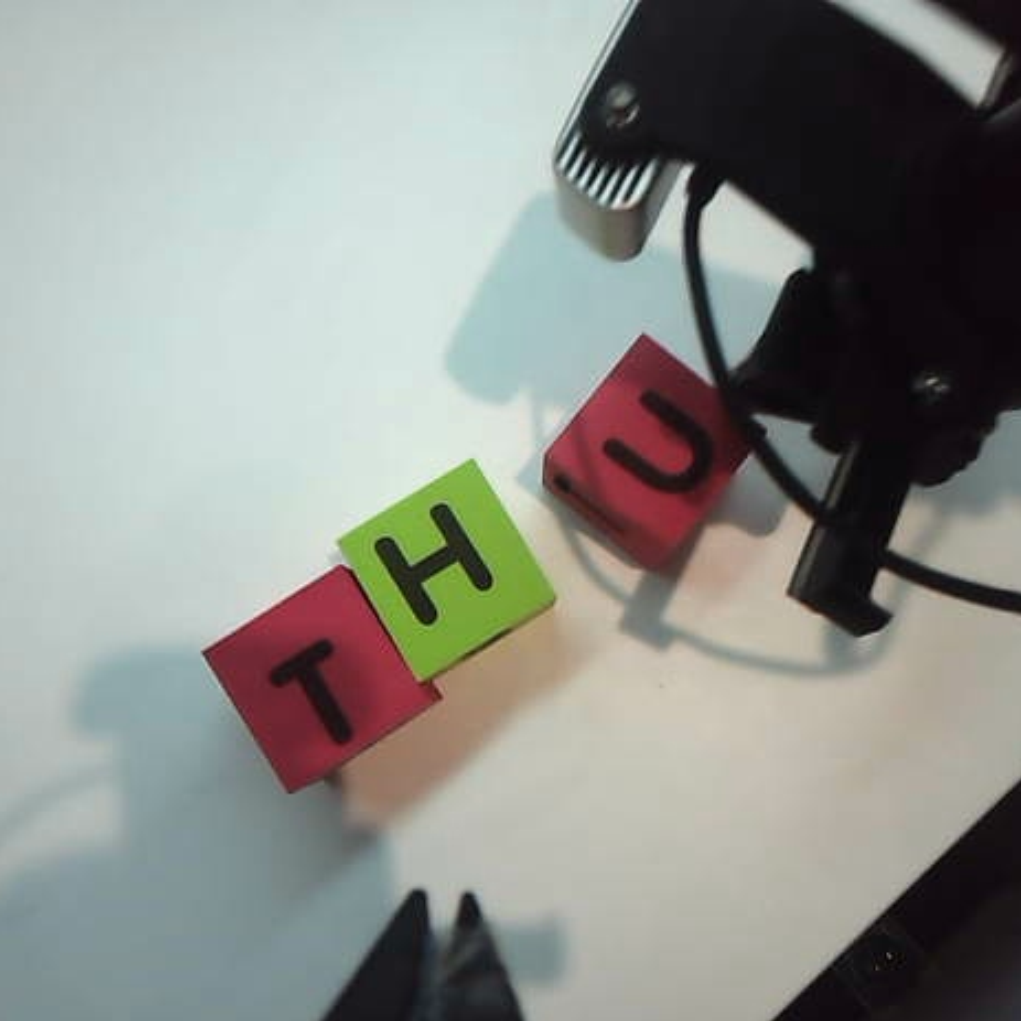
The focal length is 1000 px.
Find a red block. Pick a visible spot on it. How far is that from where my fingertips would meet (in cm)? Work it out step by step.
Where the fingertips would meet: pixel (439, 933), depth ≈ 9.5 cm
Red block: pixel (314, 673), depth ≈ 30.6 cm
Ahead = object depth − fingertip depth = 30.6 − 9.5 = 21.1 cm
Right of the fingertips ≈ -5.9 cm
Down from the fingertips ≈ 0.5 cm
Straight-line distance = √(ahead² + right² + down²) = √(21.1² + (-5.9)² + 0.5²) = 21.9 cm
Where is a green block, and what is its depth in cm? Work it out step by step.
Position in the image: (446, 572)
Edge pixels: (403, 499), (488, 640)
Apparent size = √((488 − 403)² + (640 − 499)²) = 165 px
Physical size ≈ 5.2 cm
Depth = focal length × physical size ÷ apparent size = 1000 × 5.2 ÷ 165 = 31.5 cm
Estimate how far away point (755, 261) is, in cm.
37.6
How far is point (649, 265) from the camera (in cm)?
37.5
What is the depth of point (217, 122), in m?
0.383
